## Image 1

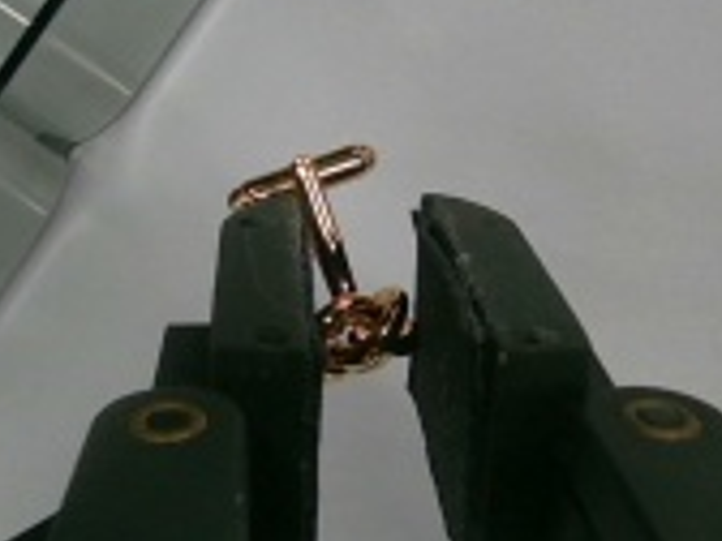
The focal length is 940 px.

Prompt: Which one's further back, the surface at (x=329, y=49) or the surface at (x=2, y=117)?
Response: the surface at (x=329, y=49)

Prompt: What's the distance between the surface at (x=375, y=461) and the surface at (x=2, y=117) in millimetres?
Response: 81mm

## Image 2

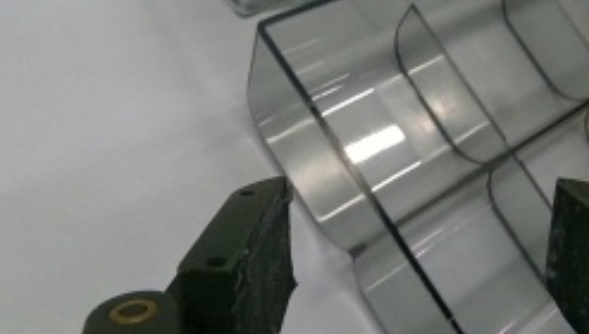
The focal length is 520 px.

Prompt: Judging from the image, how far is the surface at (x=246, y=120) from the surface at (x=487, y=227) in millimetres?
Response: 91mm

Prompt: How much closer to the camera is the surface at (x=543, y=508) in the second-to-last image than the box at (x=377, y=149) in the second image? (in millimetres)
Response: 99mm

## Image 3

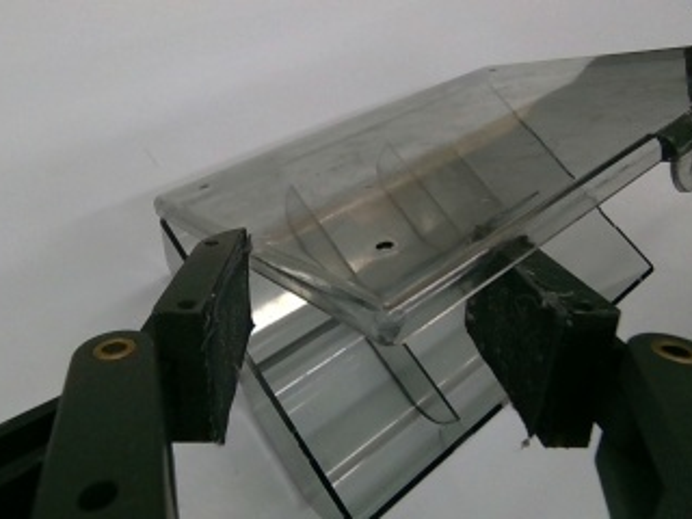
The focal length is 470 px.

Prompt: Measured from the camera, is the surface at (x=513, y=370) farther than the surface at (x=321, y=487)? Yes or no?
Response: no

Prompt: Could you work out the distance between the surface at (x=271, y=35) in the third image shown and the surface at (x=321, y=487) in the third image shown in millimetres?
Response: 258mm

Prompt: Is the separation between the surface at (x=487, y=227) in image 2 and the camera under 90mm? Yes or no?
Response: no

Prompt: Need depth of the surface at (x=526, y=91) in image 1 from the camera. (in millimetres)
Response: 158mm

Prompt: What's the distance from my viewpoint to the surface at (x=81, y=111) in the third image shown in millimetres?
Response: 226mm

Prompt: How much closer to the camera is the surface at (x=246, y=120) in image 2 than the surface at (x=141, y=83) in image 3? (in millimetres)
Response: 69mm

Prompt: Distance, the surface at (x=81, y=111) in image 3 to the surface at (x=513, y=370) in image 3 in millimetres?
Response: 235mm

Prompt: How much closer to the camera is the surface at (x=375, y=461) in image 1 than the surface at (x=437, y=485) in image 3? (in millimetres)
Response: 40mm

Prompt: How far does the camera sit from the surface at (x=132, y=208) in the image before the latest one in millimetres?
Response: 159mm

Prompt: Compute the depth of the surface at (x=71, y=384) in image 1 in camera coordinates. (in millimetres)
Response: 159mm

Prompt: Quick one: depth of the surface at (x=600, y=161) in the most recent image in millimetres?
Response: 116mm

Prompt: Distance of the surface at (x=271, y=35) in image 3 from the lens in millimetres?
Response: 289mm

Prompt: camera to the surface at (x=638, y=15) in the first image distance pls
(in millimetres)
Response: 158mm

